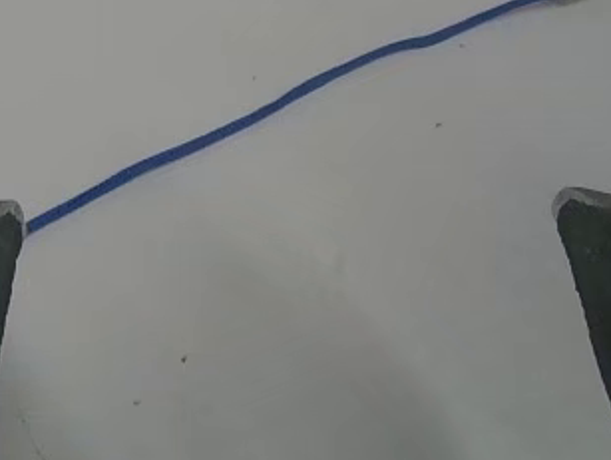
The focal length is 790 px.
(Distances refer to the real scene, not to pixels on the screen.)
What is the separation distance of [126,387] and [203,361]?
1.4 centimetres

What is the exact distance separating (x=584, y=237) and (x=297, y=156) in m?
0.09

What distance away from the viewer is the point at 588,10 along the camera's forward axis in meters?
0.21

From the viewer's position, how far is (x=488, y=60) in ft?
0.65

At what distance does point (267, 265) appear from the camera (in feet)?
0.51

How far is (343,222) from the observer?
164 millimetres

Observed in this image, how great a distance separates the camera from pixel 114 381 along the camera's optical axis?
0.455 ft

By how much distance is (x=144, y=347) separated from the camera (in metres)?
0.14

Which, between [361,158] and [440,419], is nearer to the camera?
[440,419]

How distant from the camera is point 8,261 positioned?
9.3 cm

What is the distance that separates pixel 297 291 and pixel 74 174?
2.10 inches

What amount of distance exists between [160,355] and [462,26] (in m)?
0.12

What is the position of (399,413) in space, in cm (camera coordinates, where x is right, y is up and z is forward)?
(1.6, -3.1, 14.1)

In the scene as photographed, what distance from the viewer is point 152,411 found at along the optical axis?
0.14 metres

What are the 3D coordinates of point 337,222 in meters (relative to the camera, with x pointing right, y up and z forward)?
(0.006, 0.002, 0.163)

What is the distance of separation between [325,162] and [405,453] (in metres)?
0.06

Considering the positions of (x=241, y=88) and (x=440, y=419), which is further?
(x=241, y=88)

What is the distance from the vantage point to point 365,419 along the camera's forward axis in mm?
140

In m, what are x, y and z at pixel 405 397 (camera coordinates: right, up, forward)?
(0.017, -0.029, 0.142)
